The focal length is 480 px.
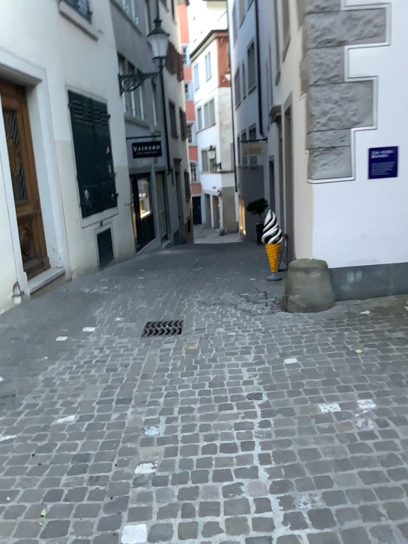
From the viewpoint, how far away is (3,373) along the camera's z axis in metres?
3.50

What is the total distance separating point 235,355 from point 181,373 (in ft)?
1.53

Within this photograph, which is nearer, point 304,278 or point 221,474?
point 221,474

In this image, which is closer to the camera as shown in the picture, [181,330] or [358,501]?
[358,501]

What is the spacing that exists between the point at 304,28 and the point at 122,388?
11.3ft

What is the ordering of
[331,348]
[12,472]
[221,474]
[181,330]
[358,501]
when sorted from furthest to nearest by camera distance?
[181,330] > [331,348] > [12,472] > [221,474] > [358,501]

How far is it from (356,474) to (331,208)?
2.97 meters

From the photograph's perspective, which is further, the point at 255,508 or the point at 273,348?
the point at 273,348

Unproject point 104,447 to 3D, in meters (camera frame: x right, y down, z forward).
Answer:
(-0.50, 0.89, 2.42)

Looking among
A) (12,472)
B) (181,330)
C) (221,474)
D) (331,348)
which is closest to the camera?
(221,474)

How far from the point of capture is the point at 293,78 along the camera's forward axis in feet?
14.9

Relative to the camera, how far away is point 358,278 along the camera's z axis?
15.3ft

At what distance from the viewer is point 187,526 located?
1.81 metres

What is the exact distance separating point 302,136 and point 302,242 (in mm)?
999

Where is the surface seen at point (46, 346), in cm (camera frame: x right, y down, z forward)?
(-135, 64, 408)

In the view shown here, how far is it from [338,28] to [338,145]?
1.00 meters

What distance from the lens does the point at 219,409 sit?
273 cm

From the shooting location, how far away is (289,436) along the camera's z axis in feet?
7.72

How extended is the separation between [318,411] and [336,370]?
0.57 metres

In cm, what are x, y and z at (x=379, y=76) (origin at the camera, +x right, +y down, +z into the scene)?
(157, -176, 428)

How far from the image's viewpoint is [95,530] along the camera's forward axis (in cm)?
184

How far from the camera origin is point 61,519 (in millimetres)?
1914

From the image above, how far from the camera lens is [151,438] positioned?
2.47m
